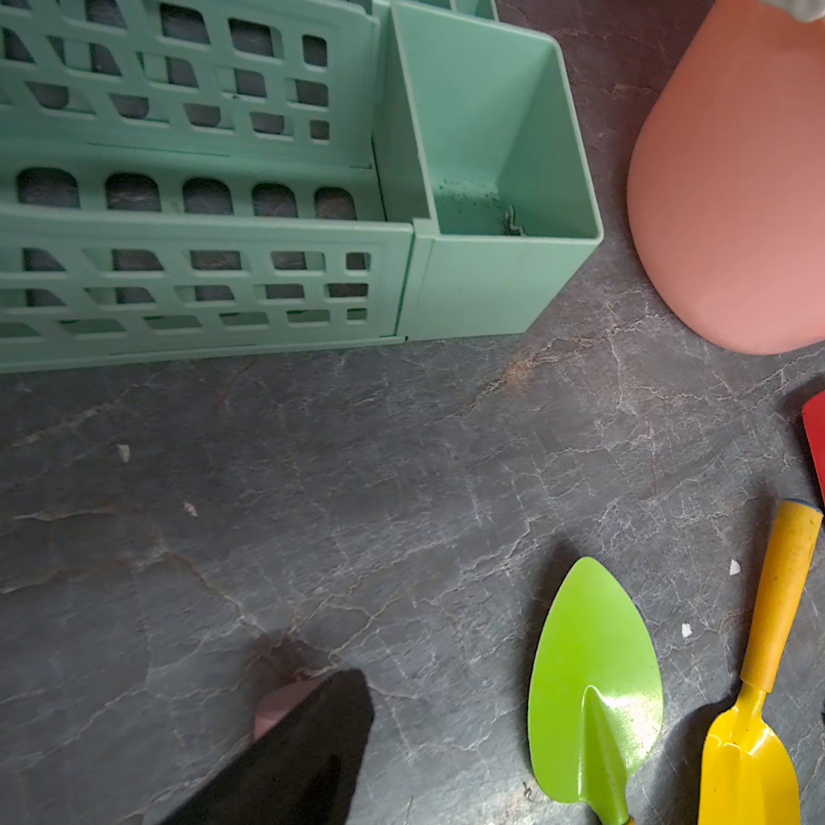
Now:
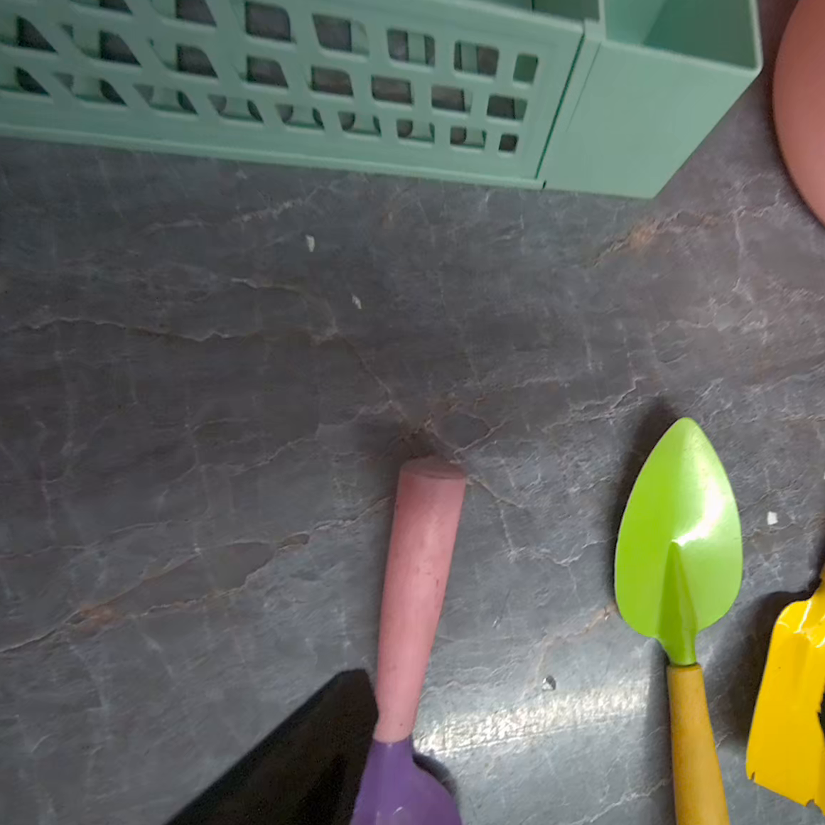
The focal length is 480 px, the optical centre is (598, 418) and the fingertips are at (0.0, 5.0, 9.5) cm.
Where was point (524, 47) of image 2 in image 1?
[351, 248]
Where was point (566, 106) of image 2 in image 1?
[412, 283]
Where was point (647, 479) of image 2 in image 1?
[553, 629]
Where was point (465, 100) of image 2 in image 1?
[296, 290]
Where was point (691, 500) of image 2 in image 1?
[601, 639]
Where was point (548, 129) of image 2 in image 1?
[397, 300]
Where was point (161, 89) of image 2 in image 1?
out of view
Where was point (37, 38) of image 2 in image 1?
out of view
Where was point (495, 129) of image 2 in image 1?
[338, 306]
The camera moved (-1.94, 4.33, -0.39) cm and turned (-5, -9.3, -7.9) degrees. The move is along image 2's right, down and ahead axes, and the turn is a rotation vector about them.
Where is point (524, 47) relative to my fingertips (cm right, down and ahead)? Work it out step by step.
In image 1: (351, 248)
Lens distortion: small, but non-square pixels can throw off triangulation
Depth ~ 15.8 cm
Right of the camera ~ -2.4 cm
Down from the camera ~ -11.5 cm
From the fingertips = (right, down, depth) - fingertips = (-2.4, -11.5, 15.8) - (0.0, 5.0, 9.5) = (-2.4, -16.5, 6.3) cm
Between the fingers? no
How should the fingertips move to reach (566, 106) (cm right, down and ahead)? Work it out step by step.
In image 1: (412, 283)
Lens distortion: small, but non-square pixels can throw off triangulation
Depth ~ 18.4 cm
Right of the camera ~ -1.2 cm
Down from the camera ~ -11.2 cm
From the fingertips = (right, down, depth) - fingertips = (-1.2, -11.2, 18.4) - (0.0, 5.0, 9.5) = (-1.2, -16.2, 8.9) cm
Between the fingers? no
